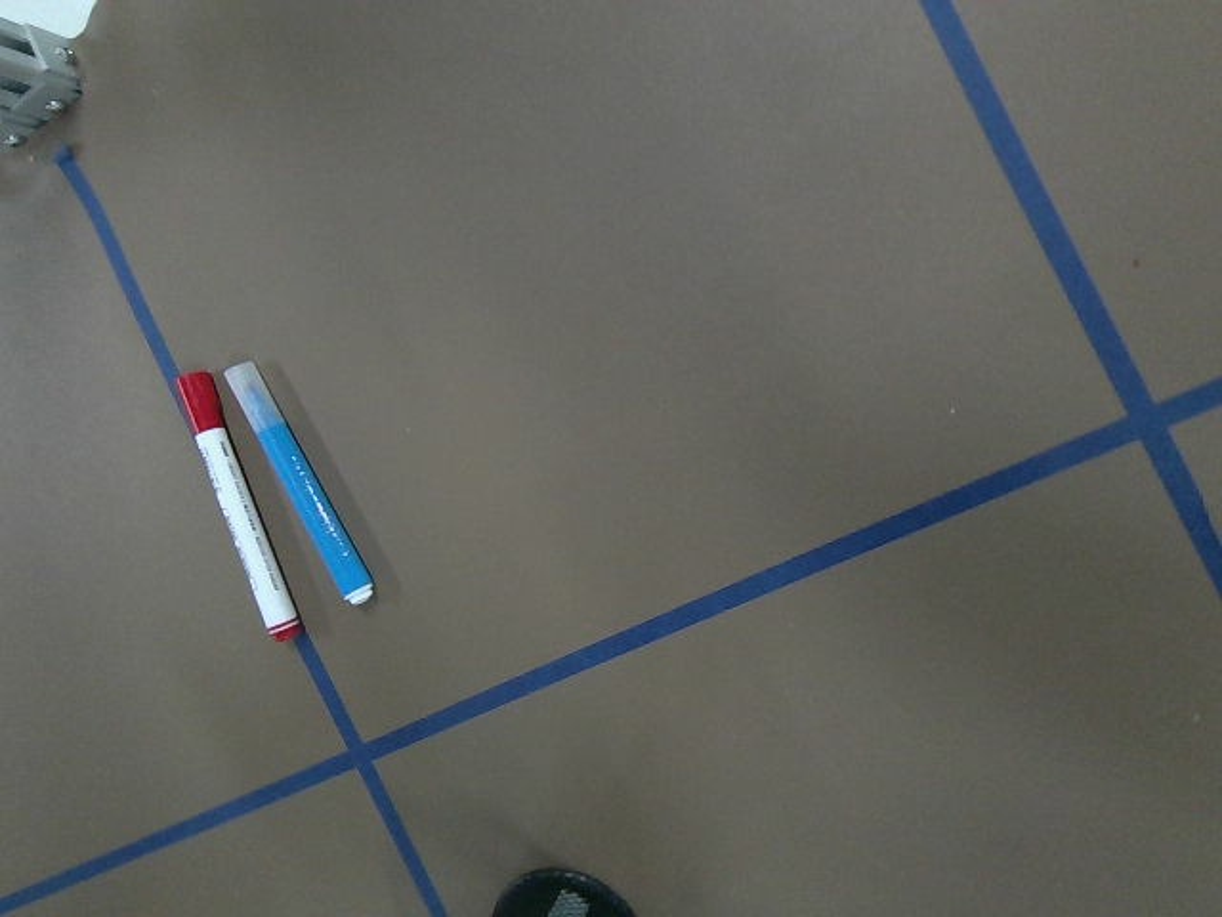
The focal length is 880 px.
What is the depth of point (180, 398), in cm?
44.3
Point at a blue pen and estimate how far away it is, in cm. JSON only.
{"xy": [277, 440], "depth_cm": 42.4}
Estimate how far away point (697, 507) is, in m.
0.375
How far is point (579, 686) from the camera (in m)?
0.401
